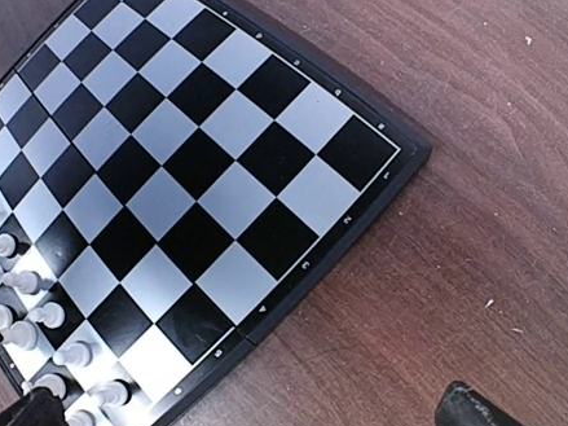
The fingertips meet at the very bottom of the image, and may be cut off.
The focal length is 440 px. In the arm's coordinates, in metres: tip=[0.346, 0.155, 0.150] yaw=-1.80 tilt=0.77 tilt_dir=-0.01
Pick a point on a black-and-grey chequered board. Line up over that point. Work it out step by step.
Black-and-grey chequered board: at (179, 171)
Going straight down, the gripper lands at: (301, 365)
Gap right in the image ≈ -0.064 m
Gap up in the image ≈ 0.109 m
Image right, in the arm's axes = (cos(yaw), sin(yaw)) = (cos(-1.80), sin(-1.80)) = (-0.227, -0.974)
Image up, in the arm's axes = (-sin(yaw), cos(yaw)) = (0.974, -0.227)
Move = gap right × image right + gap up × image up = -0.064 × (-0.227, -0.974) + 0.109 × (0.974, -0.227) = (0.121, 0.038) m
Target = tip + move = (0.346, 0.155) + (0.121, 0.038) = (0.467, 0.193) m
Distance to move = √(0.121² + 0.038²) = 0.127 m
Lined up before moving (within 0.02 m)? 0.127 ≥ 0.02, so no
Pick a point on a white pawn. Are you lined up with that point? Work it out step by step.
White pawn: at (4, 244)
Going straight down, the gripper lands at: (301, 365)
Gap right in the image ≈ -0.189 m
Gap up in the image ≈ 0.069 m
Image right, in the arm's axes = (cos(yaw), sin(yaw)) = (cos(-1.80), sin(-1.80)) = (-0.227, -0.974)
Image up, in the arm's axes = (-sin(yaw), cos(yaw)) = (0.974, -0.227)
Move = gap right × image right + gap up × image up = -0.189 × (-0.227, -0.974) + 0.069 × (0.974, -0.227) = (0.110, 0.168) m
Target = tip + move = (0.346, 0.155) + (0.110, 0.168) = (0.456, 0.323) m
Distance to move = √(0.110² + 0.168²) = 0.201 m
Lined up (within 0.02 m)? 0.201 ≥ 0.02, so no
